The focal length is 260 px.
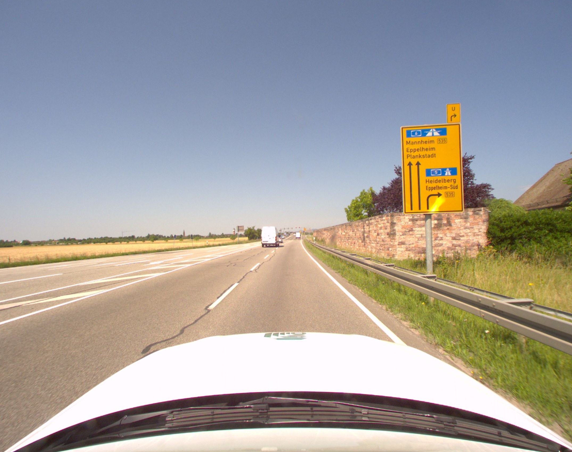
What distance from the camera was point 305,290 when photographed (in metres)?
7.13

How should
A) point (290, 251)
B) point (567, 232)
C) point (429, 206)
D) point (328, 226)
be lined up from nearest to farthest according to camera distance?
point (429, 206), point (567, 232), point (290, 251), point (328, 226)

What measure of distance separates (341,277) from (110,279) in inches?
327

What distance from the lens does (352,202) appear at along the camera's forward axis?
71.7 ft

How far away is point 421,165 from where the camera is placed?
8.72 meters

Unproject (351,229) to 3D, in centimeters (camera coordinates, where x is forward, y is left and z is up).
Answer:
(2010, -504, -32)

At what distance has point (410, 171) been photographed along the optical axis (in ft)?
28.7

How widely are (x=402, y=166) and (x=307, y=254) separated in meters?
12.3

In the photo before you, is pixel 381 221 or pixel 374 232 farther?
pixel 374 232

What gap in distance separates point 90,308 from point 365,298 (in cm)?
615

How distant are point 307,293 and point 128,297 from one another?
14.9 ft

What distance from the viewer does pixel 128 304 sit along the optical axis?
5700 mm

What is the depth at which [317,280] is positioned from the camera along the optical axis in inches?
345

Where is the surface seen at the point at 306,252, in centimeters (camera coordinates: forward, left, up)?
(2288, -178, -235)

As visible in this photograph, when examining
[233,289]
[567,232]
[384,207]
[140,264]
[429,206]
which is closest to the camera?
[233,289]

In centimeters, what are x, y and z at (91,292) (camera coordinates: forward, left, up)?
(706, 544, -182)

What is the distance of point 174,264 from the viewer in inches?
539

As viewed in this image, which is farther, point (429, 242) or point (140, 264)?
point (140, 264)

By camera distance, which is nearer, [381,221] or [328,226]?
[381,221]

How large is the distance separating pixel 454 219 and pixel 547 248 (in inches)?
126

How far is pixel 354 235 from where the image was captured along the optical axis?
758 inches

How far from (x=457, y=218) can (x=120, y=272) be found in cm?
1504

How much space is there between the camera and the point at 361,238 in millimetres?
17558
